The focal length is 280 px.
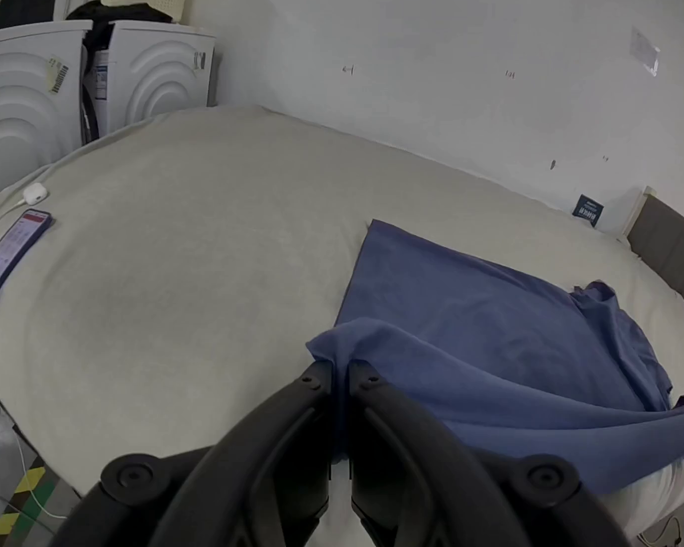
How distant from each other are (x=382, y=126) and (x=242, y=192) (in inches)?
34.06

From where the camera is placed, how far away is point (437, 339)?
0.942 ft

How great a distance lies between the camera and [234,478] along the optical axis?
0.158 ft

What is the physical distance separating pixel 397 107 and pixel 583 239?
2.876ft

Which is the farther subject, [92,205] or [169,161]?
[169,161]

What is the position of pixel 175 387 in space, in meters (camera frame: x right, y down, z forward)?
(-0.129, 0.093, 0.188)

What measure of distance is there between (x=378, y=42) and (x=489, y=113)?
540 millimetres

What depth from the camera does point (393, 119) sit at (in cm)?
103.8

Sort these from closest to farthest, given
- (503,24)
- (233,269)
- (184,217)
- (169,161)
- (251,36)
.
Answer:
1. (233,269)
2. (184,217)
3. (169,161)
4. (503,24)
5. (251,36)

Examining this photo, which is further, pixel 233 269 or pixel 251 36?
pixel 251 36

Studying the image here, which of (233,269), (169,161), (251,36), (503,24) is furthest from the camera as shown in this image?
(251,36)

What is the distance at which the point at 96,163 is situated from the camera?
39.4cm

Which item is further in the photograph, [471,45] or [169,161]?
[471,45]

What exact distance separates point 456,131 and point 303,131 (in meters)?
0.636

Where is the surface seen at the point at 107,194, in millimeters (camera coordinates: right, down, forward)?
(-375, -113, 336)

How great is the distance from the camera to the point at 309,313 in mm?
281

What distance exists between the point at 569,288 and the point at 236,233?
1.968ft

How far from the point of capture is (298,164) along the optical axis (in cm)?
57.8

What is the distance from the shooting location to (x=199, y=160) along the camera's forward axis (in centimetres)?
48.9

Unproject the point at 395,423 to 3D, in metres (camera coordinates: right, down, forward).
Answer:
(0.015, 0.043, 0.072)

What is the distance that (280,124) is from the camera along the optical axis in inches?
33.20

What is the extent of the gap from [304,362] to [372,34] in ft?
3.917

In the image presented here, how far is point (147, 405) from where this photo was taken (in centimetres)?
16.8
